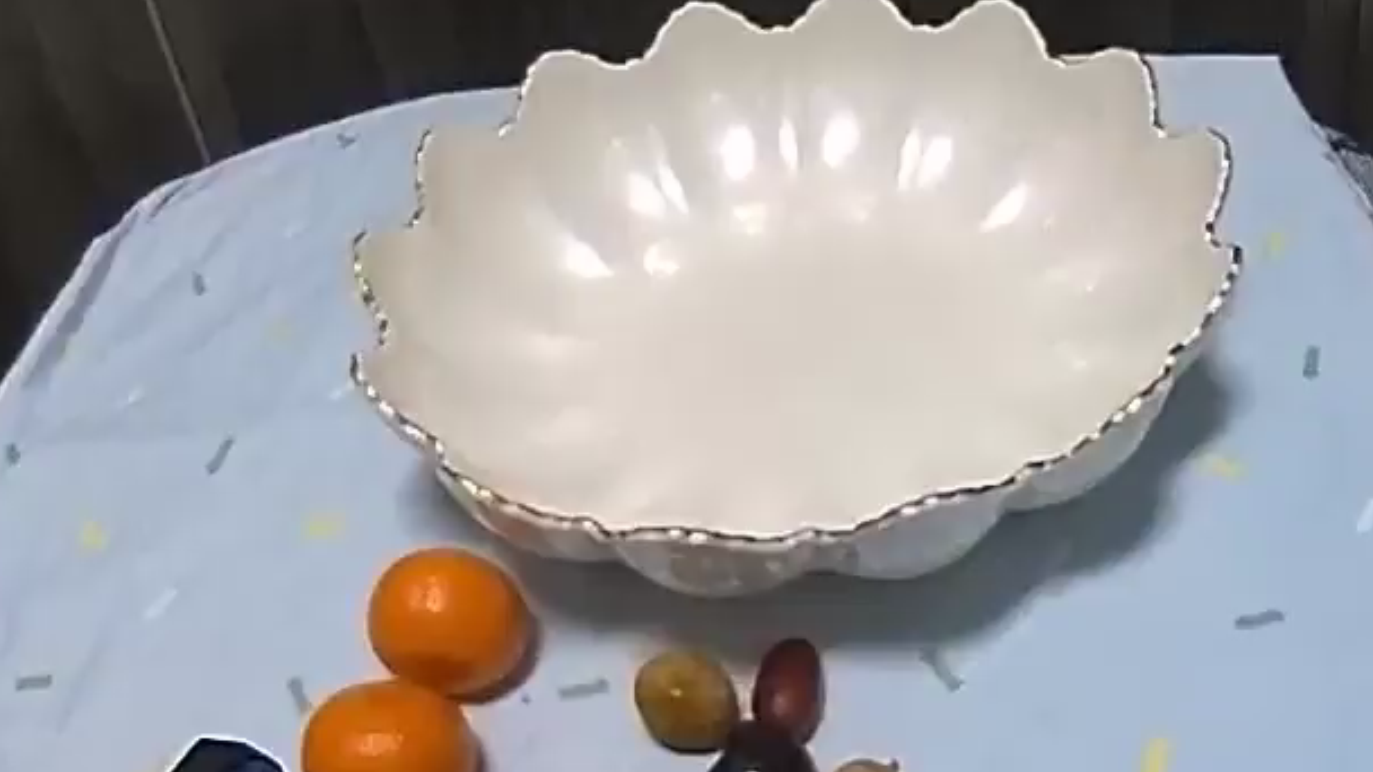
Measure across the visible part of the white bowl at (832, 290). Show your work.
Actual size ≈ 26.9 cm
Edge pixels: (376, 333), (1230, 245)
Size in the image = √((1230 − 376)² + (333 − 245)²) = 859 px
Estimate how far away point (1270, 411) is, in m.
0.434
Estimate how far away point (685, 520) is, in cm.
41.8
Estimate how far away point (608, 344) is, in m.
0.487
